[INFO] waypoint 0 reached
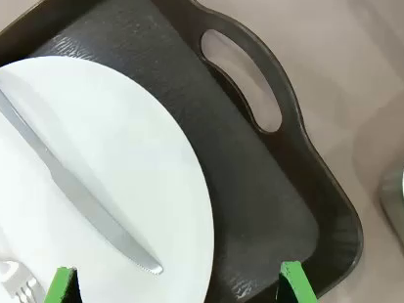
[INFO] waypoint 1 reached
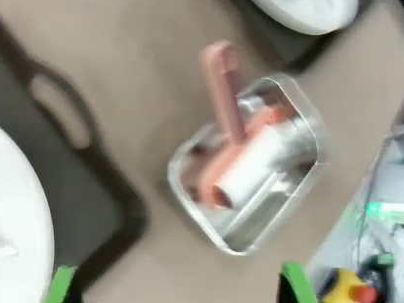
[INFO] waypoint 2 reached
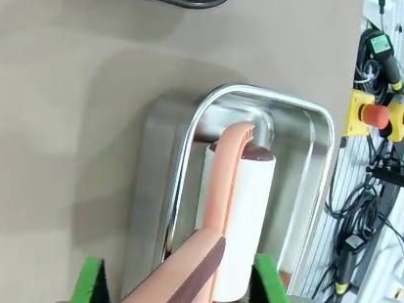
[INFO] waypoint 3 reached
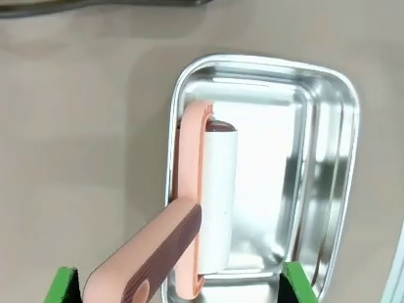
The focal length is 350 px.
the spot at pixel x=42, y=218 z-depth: 25.4 centimetres
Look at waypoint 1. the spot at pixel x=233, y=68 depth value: 31.1 centimetres
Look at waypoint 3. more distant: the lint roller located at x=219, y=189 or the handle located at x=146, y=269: The lint roller
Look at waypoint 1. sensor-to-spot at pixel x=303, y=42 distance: 49.6 centimetres
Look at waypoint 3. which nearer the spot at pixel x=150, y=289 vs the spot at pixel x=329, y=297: The spot at pixel x=150, y=289
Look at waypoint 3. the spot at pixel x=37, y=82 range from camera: 23.7 centimetres
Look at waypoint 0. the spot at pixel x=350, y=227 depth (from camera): 20.6 centimetres
